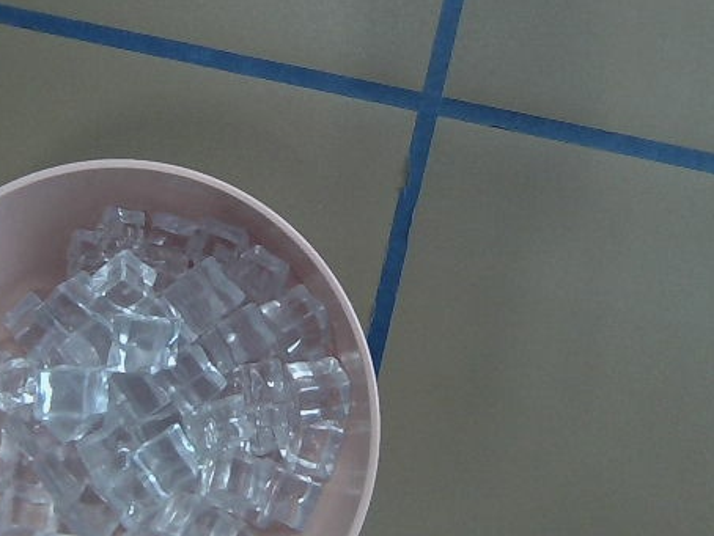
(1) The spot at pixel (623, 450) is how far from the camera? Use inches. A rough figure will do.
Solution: 15 in
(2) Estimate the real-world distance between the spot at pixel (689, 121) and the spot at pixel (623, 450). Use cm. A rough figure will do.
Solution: 17 cm
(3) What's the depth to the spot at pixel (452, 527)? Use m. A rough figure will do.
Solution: 0.37 m
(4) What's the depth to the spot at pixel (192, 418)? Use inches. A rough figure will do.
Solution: 12 in
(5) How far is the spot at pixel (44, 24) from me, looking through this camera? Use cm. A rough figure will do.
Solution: 37 cm
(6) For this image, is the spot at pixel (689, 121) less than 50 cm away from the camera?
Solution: yes
